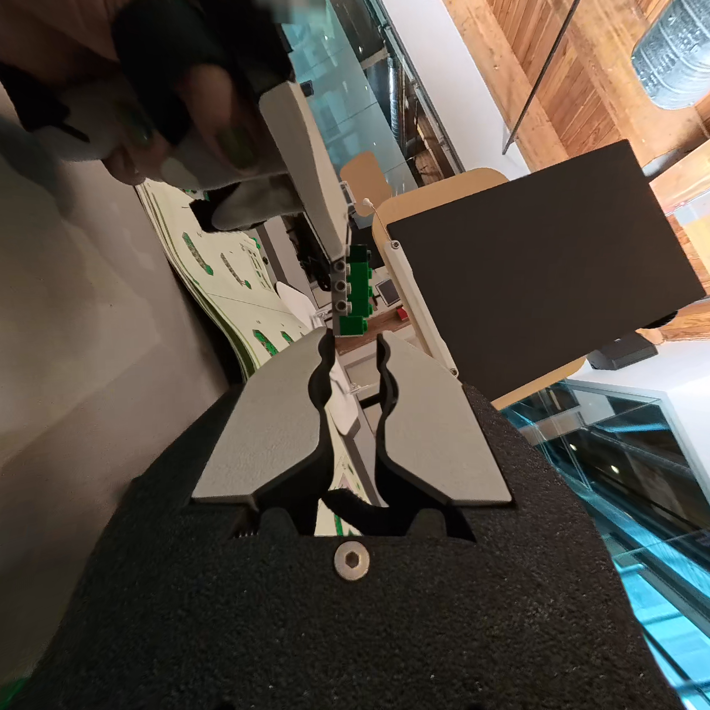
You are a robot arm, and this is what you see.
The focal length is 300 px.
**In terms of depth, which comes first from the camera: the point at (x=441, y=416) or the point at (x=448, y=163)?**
the point at (x=441, y=416)

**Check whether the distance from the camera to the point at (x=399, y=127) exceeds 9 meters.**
nope

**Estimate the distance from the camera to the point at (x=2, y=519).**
0.08 meters

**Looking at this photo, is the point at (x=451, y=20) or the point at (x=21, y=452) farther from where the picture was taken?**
the point at (x=451, y=20)

